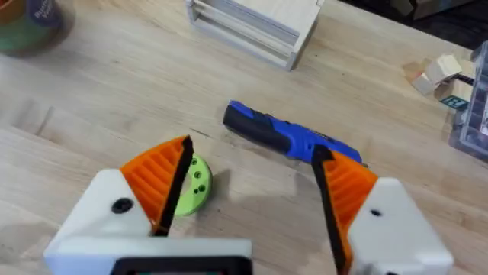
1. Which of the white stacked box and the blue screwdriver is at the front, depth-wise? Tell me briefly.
Looks like the blue screwdriver.
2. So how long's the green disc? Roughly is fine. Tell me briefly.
I make the green disc about 7 cm.
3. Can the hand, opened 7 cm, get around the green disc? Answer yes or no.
yes
